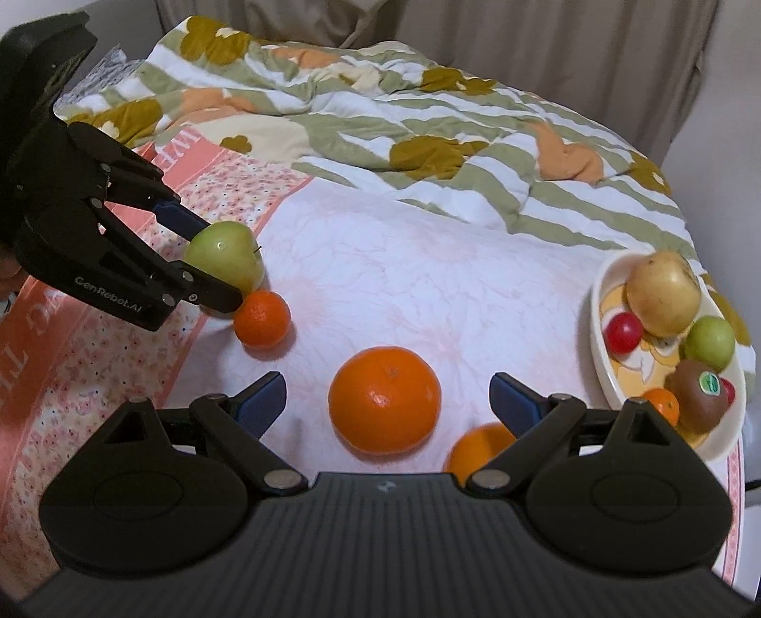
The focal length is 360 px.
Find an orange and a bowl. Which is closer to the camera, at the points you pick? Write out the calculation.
Orange: pixel (384, 398), depth ~ 16.2 cm
Bowl: pixel (627, 376), depth ~ 21.7 cm
Depths: 16.2 < 21.7
Answer: orange
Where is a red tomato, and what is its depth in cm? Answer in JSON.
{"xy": [624, 331], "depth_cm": 21.4}
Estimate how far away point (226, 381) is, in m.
0.197
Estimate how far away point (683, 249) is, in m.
0.594
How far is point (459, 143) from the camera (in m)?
0.713
